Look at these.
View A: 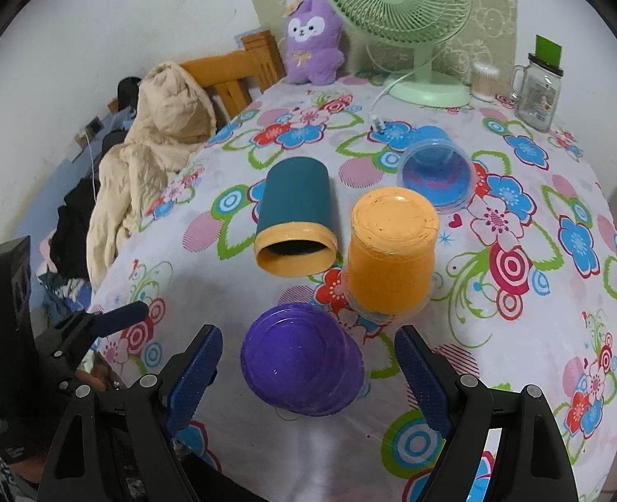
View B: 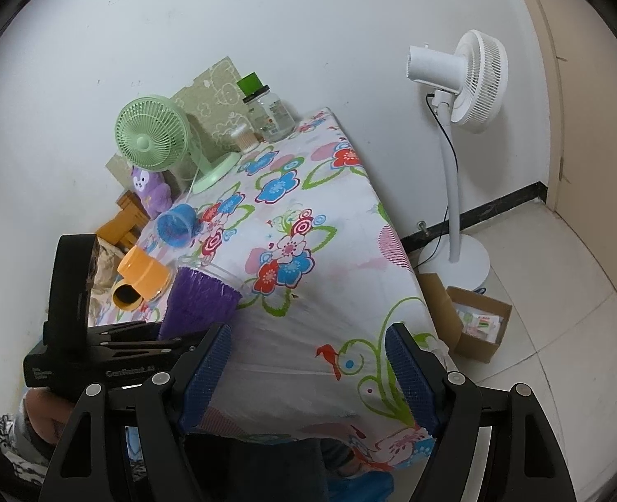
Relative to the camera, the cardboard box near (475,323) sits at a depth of 689mm.
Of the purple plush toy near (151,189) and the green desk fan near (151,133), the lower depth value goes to the green desk fan.
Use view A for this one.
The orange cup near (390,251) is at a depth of 130mm.
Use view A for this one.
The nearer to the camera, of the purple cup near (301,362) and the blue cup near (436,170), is the purple cup.
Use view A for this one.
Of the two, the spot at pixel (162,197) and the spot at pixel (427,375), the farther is the spot at pixel (162,197).
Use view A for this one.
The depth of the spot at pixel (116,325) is 161mm.
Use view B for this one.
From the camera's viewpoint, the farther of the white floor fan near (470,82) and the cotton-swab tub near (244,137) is the cotton-swab tub.
